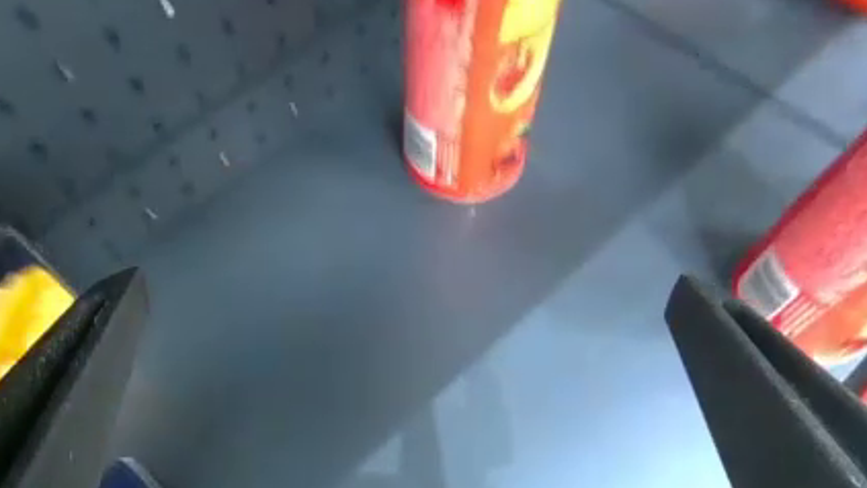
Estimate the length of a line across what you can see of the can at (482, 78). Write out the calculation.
True size ≈ 5.8 cm
Opposite edges: (407, 77), (540, 79)
Size in the image = √((540 - 407)² + (79 - 77)²) = 133 px
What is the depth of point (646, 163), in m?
0.366
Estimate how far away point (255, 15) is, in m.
0.301
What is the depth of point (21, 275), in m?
0.258
